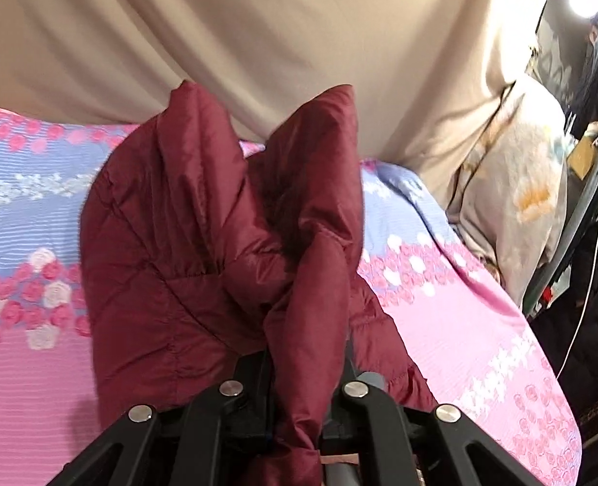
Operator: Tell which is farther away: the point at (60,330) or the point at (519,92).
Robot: The point at (519,92).
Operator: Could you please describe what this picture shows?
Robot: A gripper is holding a dark red, quilted puffer garment above a pink and blue floral-patterned bedsheet, with a large beige cloth behind it.
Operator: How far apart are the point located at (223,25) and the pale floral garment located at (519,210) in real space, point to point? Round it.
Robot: 72 centimetres.
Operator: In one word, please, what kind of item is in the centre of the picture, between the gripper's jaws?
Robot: Jacket
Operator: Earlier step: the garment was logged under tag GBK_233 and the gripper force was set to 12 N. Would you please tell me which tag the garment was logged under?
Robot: Tag GBK_233
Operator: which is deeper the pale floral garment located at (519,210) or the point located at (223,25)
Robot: The pale floral garment.
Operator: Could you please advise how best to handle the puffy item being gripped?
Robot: Grip gently and avoid snagging the fabric.
